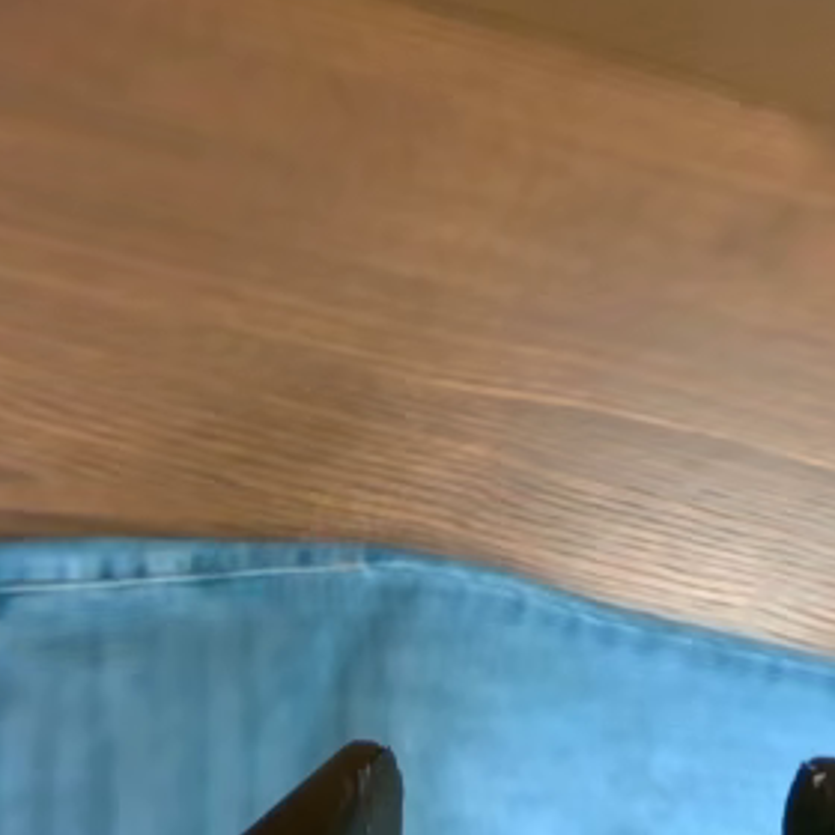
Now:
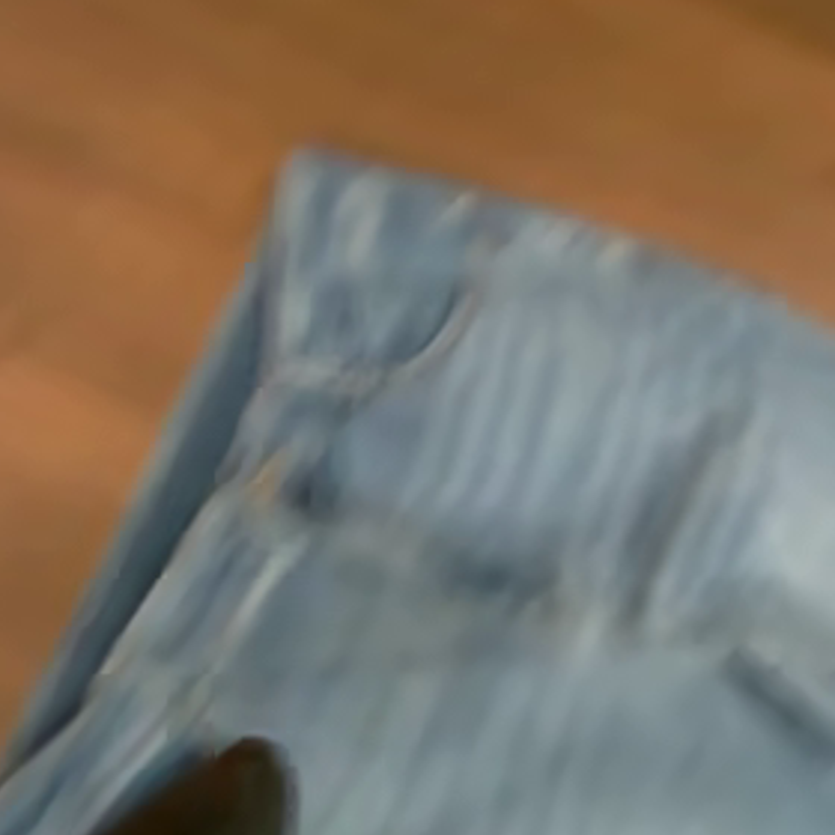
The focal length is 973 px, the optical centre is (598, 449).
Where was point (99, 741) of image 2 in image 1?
out of view
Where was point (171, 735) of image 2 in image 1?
out of view
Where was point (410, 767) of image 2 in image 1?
out of view
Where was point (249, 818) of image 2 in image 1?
on the gripper
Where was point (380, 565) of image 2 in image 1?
out of view
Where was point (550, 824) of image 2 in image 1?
out of view
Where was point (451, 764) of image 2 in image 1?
out of view
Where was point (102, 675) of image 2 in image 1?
out of view
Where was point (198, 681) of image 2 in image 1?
out of view
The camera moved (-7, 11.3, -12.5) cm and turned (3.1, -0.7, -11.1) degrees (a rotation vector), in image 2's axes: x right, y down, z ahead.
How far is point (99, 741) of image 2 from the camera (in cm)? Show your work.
Same point in image 1: out of view, so can't triangulate
Depth: about 44.9 cm
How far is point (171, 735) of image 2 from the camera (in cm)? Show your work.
Same point in image 1: out of view, so can't triangulate
Depth: about 45.5 cm
